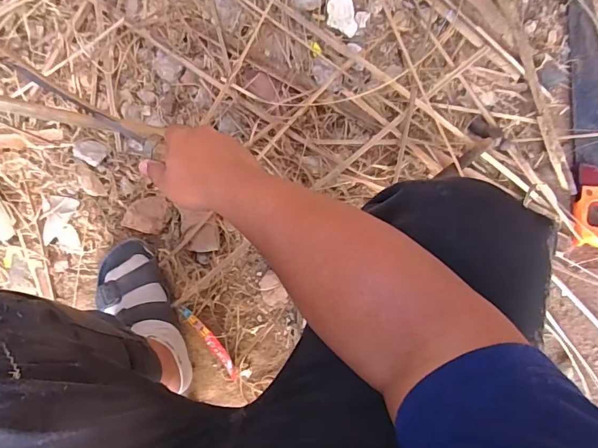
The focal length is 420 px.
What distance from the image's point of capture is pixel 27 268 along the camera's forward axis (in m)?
0.682

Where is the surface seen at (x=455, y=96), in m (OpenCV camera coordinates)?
(0.281, -0.226, 0.782)

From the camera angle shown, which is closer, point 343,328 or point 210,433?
point 343,328

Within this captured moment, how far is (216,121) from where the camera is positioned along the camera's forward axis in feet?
2.334

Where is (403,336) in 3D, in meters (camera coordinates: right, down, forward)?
(0.064, 0.069, 0.252)

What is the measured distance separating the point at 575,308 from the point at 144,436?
2.445ft

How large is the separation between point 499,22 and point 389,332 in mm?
731

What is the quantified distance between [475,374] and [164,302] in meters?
0.553

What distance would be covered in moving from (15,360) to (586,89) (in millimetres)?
949

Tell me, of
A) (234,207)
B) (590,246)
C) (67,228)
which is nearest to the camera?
(234,207)

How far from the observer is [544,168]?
775 millimetres

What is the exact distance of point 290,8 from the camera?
76.4 cm

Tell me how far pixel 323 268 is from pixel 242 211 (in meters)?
0.100

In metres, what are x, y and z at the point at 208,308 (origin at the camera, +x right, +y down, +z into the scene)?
(-0.157, 0.147, 0.717)

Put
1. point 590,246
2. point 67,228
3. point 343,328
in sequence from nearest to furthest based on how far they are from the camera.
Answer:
point 343,328
point 67,228
point 590,246

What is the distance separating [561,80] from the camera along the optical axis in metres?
0.798

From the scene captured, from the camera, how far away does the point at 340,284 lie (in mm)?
278

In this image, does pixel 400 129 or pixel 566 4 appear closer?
pixel 400 129

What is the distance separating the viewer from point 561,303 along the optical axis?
0.758 metres

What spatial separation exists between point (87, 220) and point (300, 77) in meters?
0.428

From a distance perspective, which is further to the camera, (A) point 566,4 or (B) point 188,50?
(A) point 566,4

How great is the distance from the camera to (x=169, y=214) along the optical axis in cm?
69.6

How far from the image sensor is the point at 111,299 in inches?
25.85
